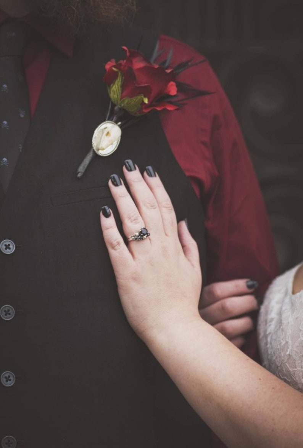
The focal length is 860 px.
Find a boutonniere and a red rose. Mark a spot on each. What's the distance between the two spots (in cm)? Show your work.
Boutonniere: pixel (137, 97), depth ≈ 86.5 cm
Red rose: pixel (140, 84), depth ≈ 86.5 cm
Offset across the image ≈ 1.3 cm
Depth offset = 86.5 − 86.5 = 0.0 cm
Distance = √(offset across the image² + depth offset²) = √(1.3² + 0.0²) = 1.3 cm
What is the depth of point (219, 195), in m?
0.986
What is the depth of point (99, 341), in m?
0.854
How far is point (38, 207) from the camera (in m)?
0.843
